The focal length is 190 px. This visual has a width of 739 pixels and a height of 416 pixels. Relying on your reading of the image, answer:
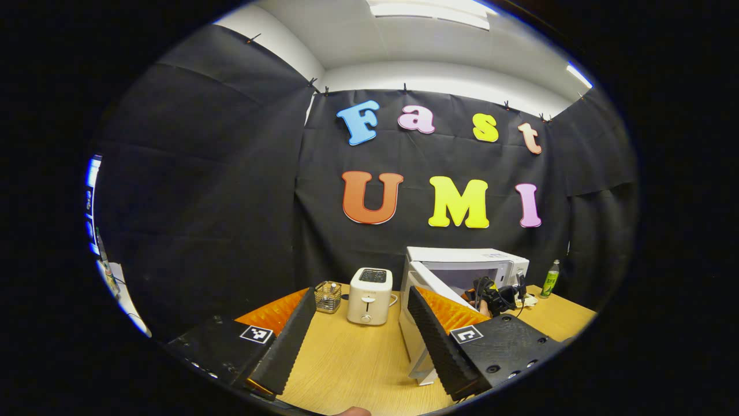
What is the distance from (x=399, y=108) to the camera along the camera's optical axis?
36.22 inches

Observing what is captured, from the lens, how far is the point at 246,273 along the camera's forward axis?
0.619 meters

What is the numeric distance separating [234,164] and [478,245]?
1183 millimetres

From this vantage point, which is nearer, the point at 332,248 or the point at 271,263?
the point at 271,263

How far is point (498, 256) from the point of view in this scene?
475 millimetres

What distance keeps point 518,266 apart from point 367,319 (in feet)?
1.600

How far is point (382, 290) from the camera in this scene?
443 mm

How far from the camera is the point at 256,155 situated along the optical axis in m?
0.659

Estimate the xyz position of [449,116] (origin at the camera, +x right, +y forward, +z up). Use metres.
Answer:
(0.494, 0.873, 0.639)

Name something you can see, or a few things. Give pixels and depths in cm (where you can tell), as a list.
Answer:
- small wire basket (328,296)
- green bottle (553,278)
- microwave (467,263): 43.8 cm
- white toaster (369,288): 44.6 cm

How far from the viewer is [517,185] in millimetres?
758

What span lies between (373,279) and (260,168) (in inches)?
26.59

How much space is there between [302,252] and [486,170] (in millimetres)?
1099

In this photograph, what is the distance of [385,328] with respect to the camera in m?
0.435

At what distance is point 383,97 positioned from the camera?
937 millimetres

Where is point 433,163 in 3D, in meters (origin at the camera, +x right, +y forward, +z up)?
(0.352, 0.878, 0.285)
